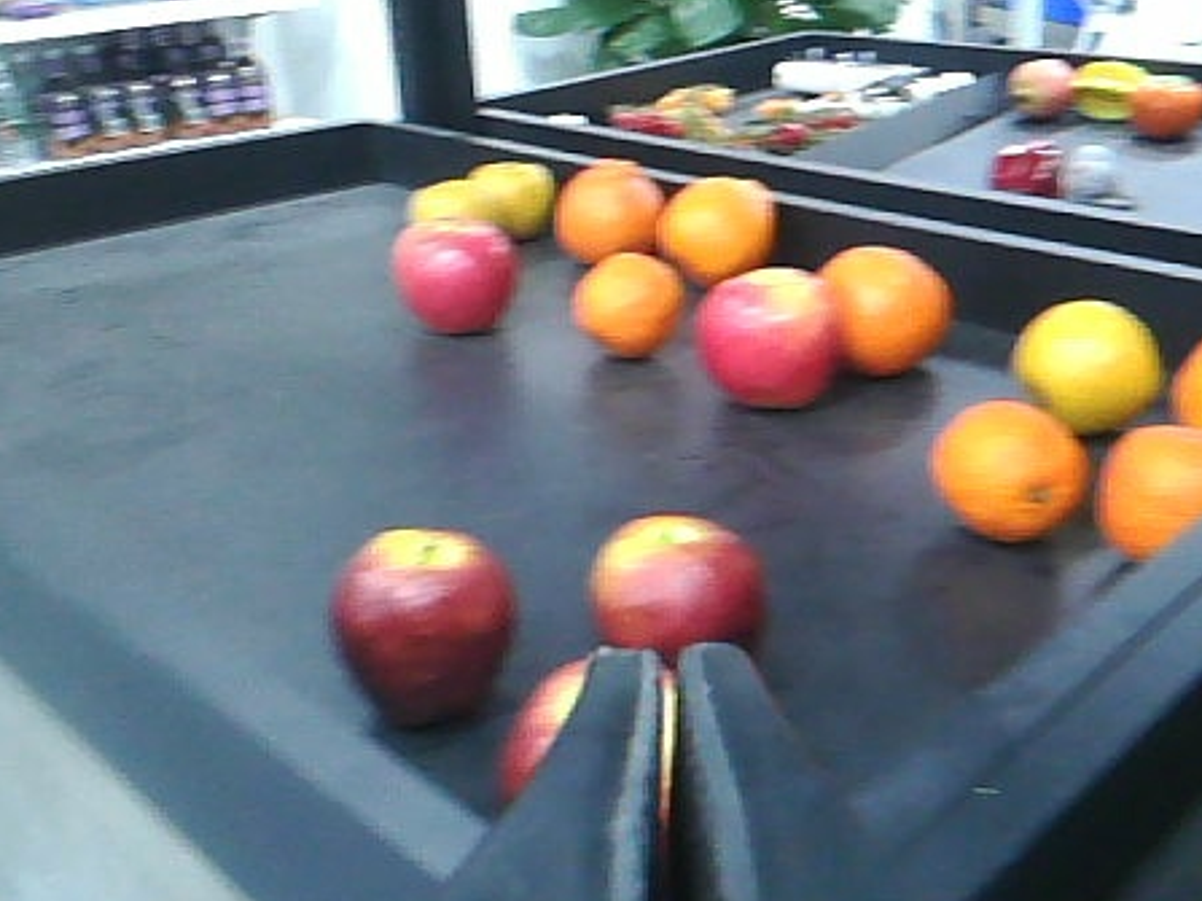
(1) How wide is the red apple @ x=423, y=606, so I know how far to open the claw? No need to be exact.
Solution: 8 centimetres, roughly.
(2) which is nearer, the red apple @ x=423, y=606 or the lemon @ x=1085, y=356
Solution: The red apple, by the look of it.
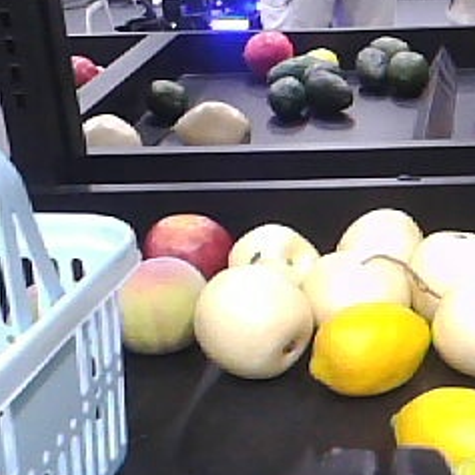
(3) How wide is the lemon @ x=369, y=347, so I know how far to open the claw? No need to be exact.
Solution: 8 centimetres, roughly.
